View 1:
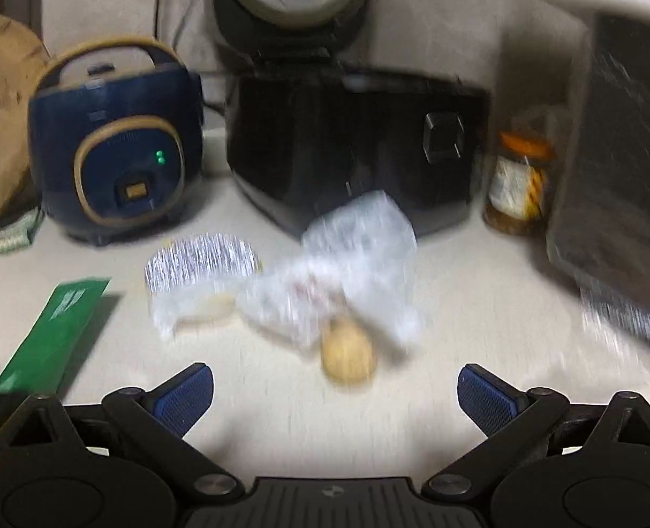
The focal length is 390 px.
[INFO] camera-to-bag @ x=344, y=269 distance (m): 0.304
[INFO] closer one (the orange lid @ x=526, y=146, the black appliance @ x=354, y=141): black appliance
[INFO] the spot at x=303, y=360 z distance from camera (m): 0.279
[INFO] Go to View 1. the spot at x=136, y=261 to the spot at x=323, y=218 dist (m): 0.200
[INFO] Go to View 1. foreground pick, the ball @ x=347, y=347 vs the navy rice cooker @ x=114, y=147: ball
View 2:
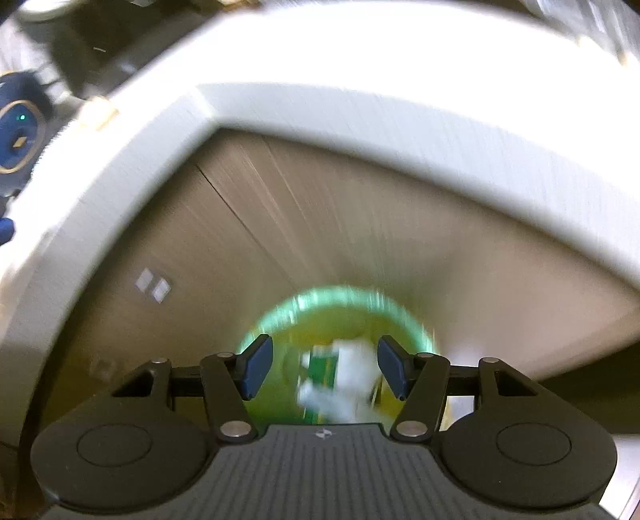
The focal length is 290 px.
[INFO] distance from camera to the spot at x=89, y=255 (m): 0.190
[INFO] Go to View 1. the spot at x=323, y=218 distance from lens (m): 0.373
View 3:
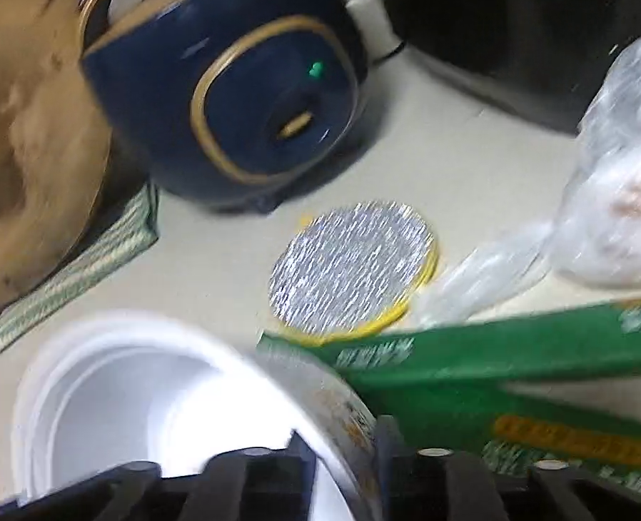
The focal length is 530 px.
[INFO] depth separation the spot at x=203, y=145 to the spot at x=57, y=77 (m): 0.093
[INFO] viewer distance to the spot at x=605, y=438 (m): 0.183
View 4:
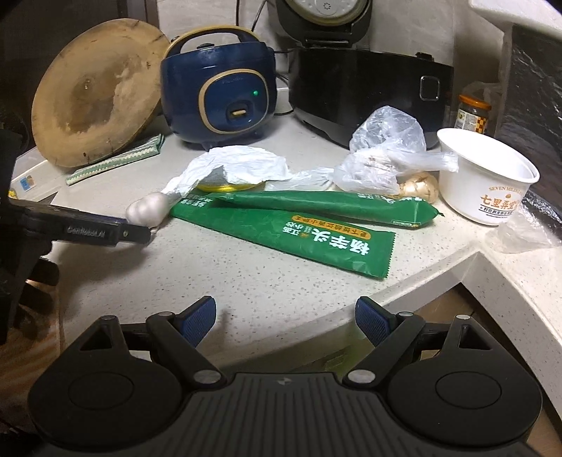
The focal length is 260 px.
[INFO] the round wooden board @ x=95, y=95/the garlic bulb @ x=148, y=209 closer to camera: garlic bulb
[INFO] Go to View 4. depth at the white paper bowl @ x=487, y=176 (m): 0.211
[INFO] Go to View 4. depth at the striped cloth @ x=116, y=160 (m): 0.437
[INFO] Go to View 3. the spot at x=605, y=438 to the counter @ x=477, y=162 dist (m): 0.230
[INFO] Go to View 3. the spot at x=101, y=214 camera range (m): 0.565
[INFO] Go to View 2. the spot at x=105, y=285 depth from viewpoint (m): 0.221
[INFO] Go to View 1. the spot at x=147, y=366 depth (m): 0.265
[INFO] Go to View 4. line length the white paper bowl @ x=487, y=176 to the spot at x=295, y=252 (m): 0.217
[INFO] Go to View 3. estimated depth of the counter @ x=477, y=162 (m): 0.366
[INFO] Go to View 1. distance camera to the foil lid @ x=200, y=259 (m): 0.379
